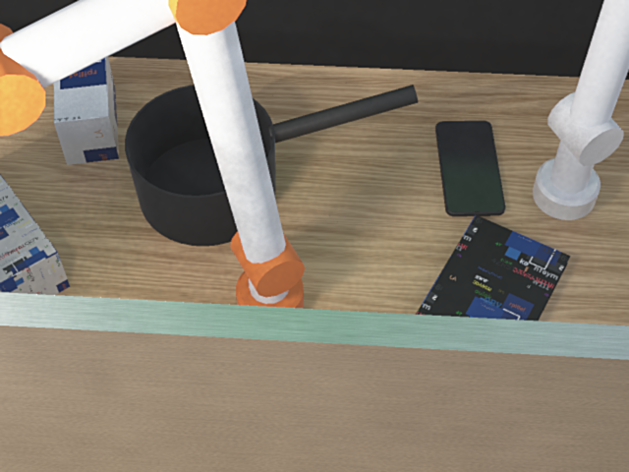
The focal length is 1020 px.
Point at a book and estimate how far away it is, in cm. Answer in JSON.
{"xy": [495, 275], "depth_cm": 113.6}
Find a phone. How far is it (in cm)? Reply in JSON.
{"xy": [469, 168], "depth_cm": 123.6}
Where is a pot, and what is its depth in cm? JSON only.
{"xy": [192, 164], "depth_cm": 124.6}
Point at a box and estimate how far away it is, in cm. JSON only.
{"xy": [87, 114], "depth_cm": 119.4}
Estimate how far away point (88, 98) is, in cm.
120.9
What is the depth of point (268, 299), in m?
1.086
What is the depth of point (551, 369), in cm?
52.9
